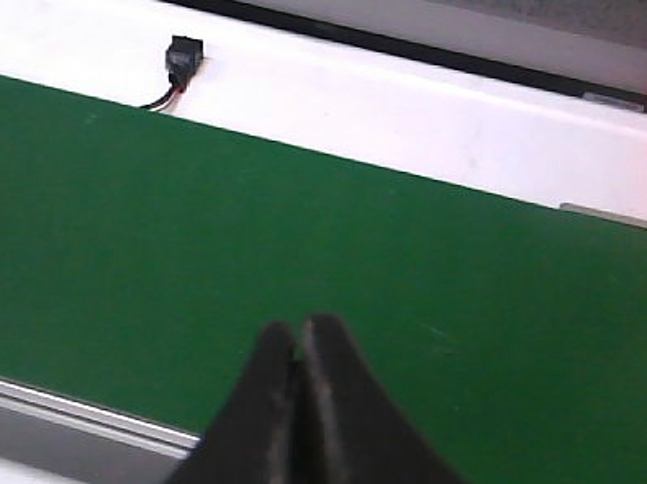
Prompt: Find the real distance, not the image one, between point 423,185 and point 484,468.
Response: Straight line: 12.9 centimeters.

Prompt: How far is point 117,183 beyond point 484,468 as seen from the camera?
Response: I'd say 6.1 centimeters.

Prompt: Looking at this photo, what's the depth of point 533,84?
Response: About 53.9 centimeters from the camera.

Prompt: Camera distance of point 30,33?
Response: About 51.3 centimeters from the camera.

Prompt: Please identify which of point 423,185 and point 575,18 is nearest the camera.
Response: Point 423,185 is nearer the lens.

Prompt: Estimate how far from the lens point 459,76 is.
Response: I'd say 52.8 centimeters.

